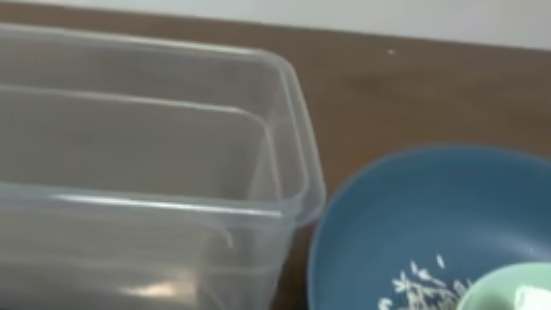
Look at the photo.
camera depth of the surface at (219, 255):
25 cm
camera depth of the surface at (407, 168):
33 cm
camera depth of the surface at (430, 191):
34 cm
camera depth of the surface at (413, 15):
63 cm
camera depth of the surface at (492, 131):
52 cm
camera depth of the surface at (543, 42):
66 cm
